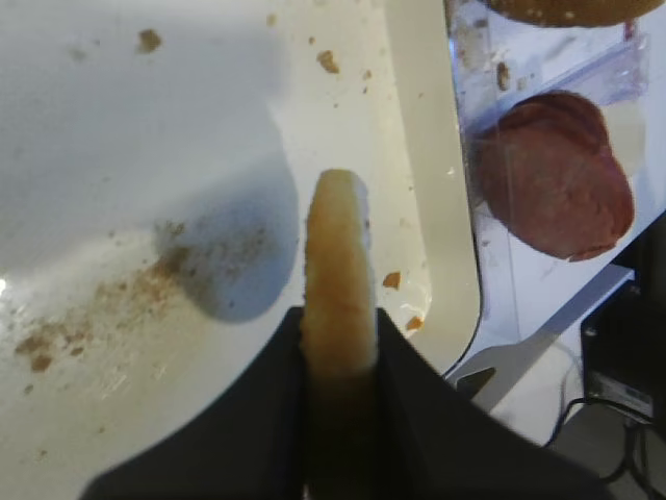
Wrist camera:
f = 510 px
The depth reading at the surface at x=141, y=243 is 17 cm.
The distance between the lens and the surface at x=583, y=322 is 44 cm.
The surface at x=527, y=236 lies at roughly 24 cm from the camera.
